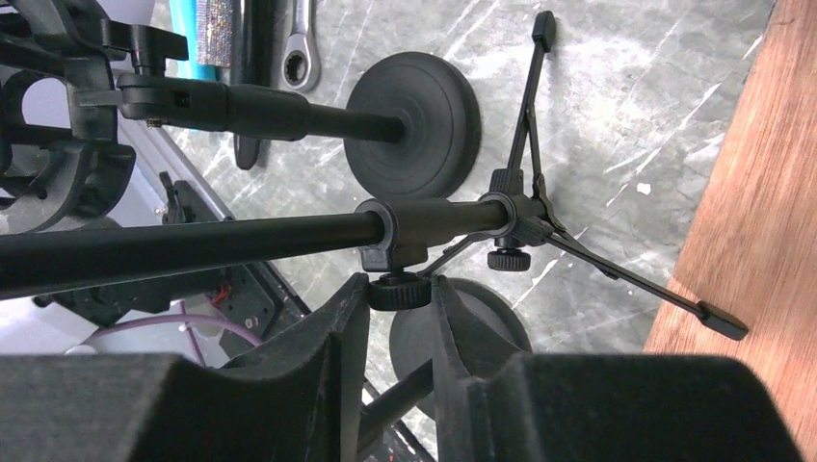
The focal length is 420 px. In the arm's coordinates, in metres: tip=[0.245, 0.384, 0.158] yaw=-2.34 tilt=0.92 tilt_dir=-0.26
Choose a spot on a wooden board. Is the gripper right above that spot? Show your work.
Wooden board: pixel (747, 262)
Where the gripper would land: (489, 252)
Offset right in the image ~ 0.112 m
Offset up in the image ~ -0.003 m
Image right, in the arm's axes = (cos(yaw), sin(yaw)) = (cos(-2.34), sin(-2.34)) = (-0.696, -0.718)
Image up, in the arm's axes = (-sin(yaw), cos(yaw)) = (0.718, -0.696)
Move = offset right * image right + offset up * image up = 0.112 * (-0.696, -0.718) + (-0.003) * (0.718, -0.696) = (-0.080, -0.078) m
Target = tip + move = (0.245, 0.384) + (-0.080, -0.078) = (0.165, 0.306) m
Distance to move = sqrt((-0.080)**2 + (-0.078)**2) = 0.112 m
Lined up (within 0.02 m)? 0.112 >= 0.02, so no
